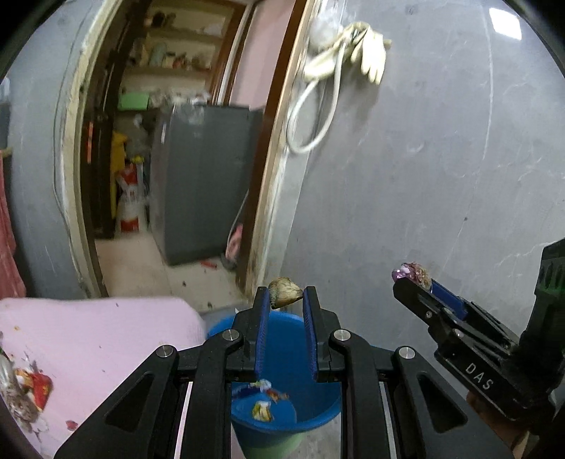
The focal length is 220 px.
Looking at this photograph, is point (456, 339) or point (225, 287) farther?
point (225, 287)

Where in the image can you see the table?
(106, 335)

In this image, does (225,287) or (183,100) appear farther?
(183,100)

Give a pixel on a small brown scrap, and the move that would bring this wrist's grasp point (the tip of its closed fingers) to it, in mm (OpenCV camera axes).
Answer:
(284, 296), offset (1, -3, -14)

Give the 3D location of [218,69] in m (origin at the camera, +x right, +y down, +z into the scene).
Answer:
(-0.552, -1.417, 1.347)

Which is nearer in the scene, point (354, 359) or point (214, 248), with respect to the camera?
point (354, 359)

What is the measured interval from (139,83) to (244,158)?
1260mm

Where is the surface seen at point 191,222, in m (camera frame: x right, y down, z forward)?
(-0.474, -0.077, 1.048)

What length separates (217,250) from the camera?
1.234 metres

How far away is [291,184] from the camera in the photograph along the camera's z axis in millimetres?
824

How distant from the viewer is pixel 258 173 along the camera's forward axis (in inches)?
32.58

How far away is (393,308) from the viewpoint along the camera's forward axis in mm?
575

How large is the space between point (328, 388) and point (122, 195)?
1.558 meters

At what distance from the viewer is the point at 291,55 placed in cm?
59.3

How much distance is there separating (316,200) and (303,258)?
0.800 feet

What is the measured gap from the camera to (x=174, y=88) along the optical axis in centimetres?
132.0

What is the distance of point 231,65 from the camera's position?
1.327 m

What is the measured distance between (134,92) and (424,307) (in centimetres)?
201.1

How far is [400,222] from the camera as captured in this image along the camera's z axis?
0.543 meters
